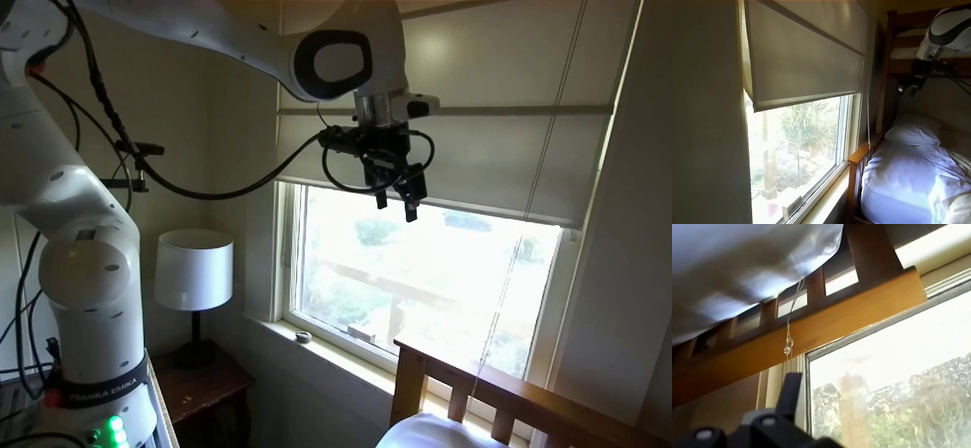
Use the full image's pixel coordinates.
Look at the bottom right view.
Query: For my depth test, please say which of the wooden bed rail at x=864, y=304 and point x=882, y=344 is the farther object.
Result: point x=882, y=344
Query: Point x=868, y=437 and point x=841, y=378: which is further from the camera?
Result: point x=841, y=378
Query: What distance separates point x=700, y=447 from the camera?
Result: roughly 10.3 cm
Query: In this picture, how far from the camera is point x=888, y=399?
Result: roughly 68.4 cm
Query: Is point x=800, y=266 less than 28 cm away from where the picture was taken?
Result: nope
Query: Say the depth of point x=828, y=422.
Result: roughly 71.7 cm
